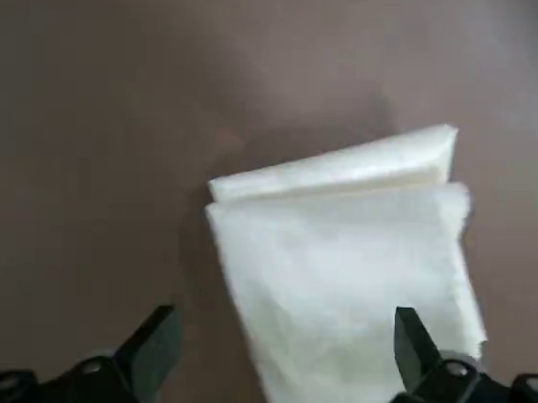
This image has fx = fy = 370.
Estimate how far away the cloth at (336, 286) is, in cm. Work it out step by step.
Actual size ≈ 14.8 cm
Edge pixels: (239, 310), (462, 257)
Apparent size = √((462 - 239)² + (310 - 257)²) = 229 px
Depth = focal length × actual size / apparent size = 370 × 14.8 / 229 = 23.9 cm
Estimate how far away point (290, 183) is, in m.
0.247
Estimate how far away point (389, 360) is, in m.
0.241
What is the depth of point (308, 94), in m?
0.291
